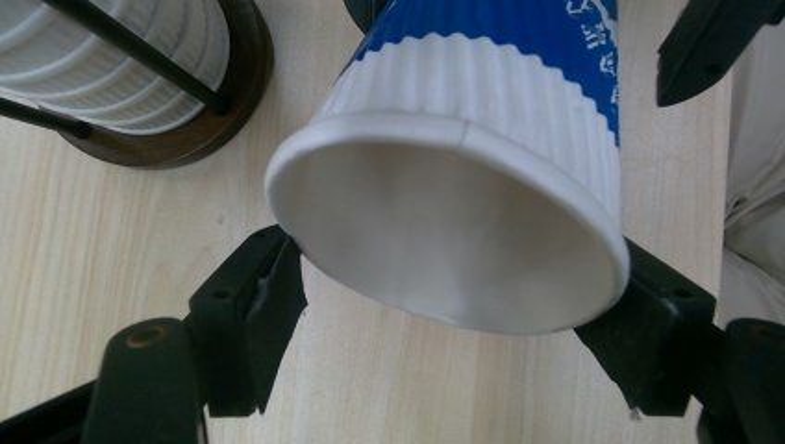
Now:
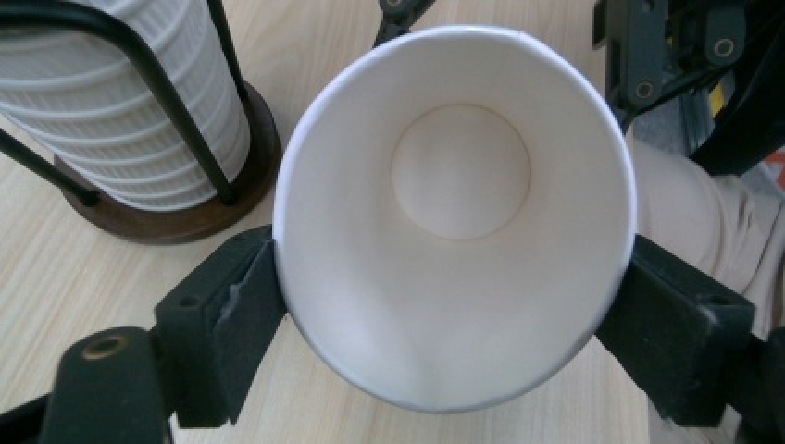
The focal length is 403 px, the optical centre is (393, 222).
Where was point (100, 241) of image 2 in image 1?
[110, 172]
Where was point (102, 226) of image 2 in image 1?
[104, 158]
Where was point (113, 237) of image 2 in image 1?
[121, 167]
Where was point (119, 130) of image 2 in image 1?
[47, 57]
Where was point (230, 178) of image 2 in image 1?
[215, 84]
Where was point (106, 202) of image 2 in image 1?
[98, 132]
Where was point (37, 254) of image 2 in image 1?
[58, 194]
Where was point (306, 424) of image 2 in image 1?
[346, 326]
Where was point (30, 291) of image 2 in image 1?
[65, 230]
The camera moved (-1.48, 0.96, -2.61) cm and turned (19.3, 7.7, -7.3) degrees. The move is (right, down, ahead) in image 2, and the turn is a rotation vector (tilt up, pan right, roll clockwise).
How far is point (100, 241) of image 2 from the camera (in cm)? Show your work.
In image 1: (110, 172)
Lens distortion: small
With the camera's turn undone = (110, 172) rotated by (-19.3, -7.7, 7.3) degrees = (21, 267)
Disparity in x = 21 - 100 = -79 px
Pixels from centre = 21 - 393 = -372 px
Depth = (focal length · move right - pixels from centre · move ahead) / disparity = (403 · (-1.48) - (-372) · (-2.61)) / (-79) = (-596.44 - 970.92) / (-79) = -1567.36 / (-79) = 19.8 cm
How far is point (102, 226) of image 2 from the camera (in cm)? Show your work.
In image 1: (104, 158)
Lens distortion: small
With the camera's turn undone = (104, 158) rotated by (-19.3, -7.7, 7.3) degrees = (20, 251)
Disparity in x = 20 - 102 = -82 px
Pixels from centre = 20 - 393 = -373 px
Depth = (focal length · move right - pixels from centre · move ahead) / disparity = (403 · (-1.48) - (-373) · (-2.61)) / (-82) = (-596.44 - 973.53) / (-82) = -1569.97 / (-82) = 19.1 cm
